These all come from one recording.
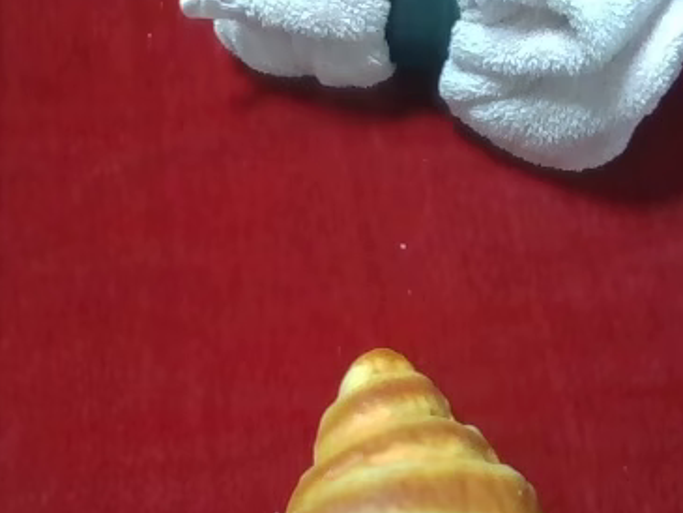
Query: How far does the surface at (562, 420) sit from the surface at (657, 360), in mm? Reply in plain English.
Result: Roughly 44 mm in a straight line.
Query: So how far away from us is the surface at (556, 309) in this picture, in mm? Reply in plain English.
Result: I'd say 427 mm.
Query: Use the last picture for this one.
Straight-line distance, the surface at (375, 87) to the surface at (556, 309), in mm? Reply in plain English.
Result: They're about 125 mm apart.
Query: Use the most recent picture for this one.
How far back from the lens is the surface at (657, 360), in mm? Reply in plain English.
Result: 418 mm or so.
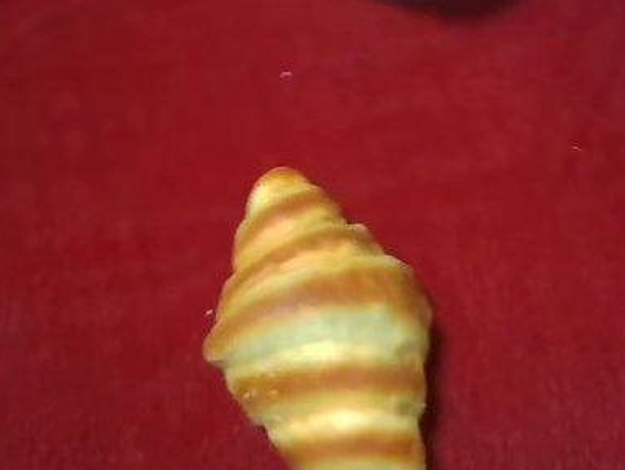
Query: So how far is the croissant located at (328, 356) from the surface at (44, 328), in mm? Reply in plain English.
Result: Approximately 121 mm.
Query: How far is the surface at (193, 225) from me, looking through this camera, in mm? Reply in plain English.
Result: The depth is 425 mm.
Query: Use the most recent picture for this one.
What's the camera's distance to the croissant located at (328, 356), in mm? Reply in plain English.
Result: Somewhere near 361 mm.
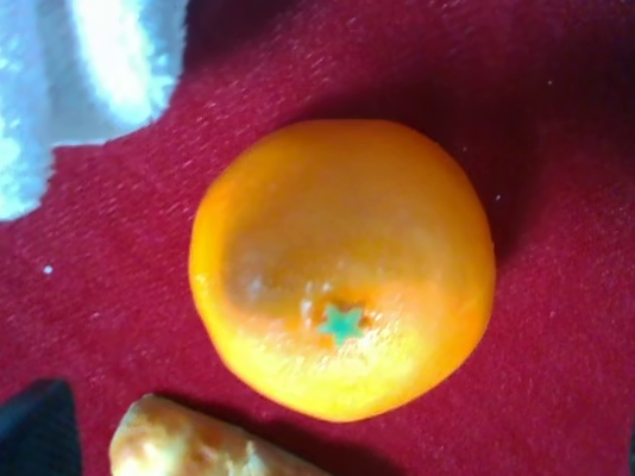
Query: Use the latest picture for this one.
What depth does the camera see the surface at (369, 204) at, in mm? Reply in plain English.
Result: I'd estimate 155 mm.
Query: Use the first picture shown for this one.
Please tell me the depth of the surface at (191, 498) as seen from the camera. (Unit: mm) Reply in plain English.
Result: Maybe 381 mm.
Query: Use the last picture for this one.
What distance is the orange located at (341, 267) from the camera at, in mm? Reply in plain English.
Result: Roughly 155 mm.
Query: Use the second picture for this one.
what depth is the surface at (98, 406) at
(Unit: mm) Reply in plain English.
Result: About 397 mm.
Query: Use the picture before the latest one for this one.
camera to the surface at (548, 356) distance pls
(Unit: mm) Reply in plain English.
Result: Roughly 415 mm.
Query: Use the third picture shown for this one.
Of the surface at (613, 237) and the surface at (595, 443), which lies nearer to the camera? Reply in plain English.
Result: The surface at (613, 237), by the look of it.
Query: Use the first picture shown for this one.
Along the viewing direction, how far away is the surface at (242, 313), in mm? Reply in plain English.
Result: Close to 419 mm.
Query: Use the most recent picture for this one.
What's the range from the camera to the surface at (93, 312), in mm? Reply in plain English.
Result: Looks like 232 mm.
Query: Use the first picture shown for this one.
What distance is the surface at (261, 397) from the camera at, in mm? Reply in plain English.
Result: Somewhere near 401 mm.
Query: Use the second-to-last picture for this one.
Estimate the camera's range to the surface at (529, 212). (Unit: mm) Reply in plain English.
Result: I'd say 437 mm.
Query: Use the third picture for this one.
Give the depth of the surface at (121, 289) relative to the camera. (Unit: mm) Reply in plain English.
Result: 227 mm.
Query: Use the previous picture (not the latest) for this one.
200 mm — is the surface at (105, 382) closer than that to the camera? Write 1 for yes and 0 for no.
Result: 0
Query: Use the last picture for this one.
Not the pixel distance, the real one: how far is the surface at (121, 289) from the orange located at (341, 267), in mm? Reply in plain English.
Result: Looks like 98 mm.
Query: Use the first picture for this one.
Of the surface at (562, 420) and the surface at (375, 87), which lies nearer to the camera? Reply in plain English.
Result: Should be the surface at (562, 420).
